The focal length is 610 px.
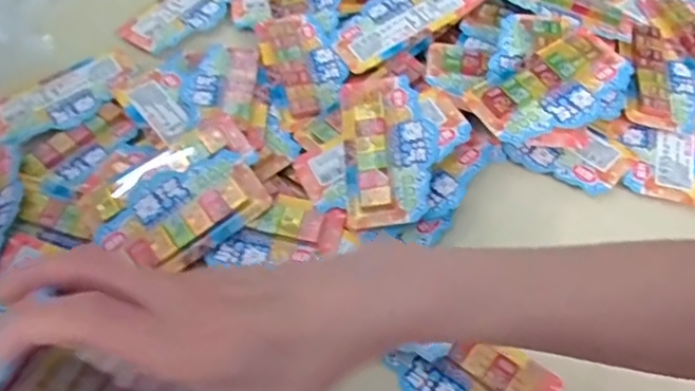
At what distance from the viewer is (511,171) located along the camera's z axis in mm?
551

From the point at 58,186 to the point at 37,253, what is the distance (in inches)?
2.67

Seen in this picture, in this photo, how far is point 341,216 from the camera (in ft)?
1.63

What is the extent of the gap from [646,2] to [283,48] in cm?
38.6

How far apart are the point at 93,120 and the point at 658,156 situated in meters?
0.52

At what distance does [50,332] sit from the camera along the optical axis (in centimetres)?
22.1

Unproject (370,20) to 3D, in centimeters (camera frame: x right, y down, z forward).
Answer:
(2.3, -17.7, 62.0)

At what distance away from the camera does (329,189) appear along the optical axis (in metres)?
0.51

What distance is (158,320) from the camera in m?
0.24

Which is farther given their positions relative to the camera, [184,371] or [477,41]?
[477,41]

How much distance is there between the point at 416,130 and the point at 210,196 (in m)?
0.18

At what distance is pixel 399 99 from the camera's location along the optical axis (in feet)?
1.76

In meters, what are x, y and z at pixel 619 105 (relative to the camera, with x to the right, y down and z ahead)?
(0.243, -0.081, 0.545)

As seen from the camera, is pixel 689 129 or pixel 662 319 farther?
pixel 689 129

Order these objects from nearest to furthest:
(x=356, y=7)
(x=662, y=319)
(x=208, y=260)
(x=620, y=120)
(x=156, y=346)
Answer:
1. (x=156, y=346)
2. (x=662, y=319)
3. (x=208, y=260)
4. (x=620, y=120)
5. (x=356, y=7)

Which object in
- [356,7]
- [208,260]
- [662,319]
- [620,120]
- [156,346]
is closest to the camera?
[156,346]

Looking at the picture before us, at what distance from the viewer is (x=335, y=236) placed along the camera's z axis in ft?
1.61

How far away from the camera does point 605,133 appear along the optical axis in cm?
55.0

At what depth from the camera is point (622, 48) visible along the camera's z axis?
1.935ft

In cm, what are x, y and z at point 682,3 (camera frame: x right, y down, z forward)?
(34.9, -20.0, 63.5)

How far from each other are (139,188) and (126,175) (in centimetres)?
2.5

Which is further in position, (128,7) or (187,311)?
(128,7)

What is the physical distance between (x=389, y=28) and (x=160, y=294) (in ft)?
1.41
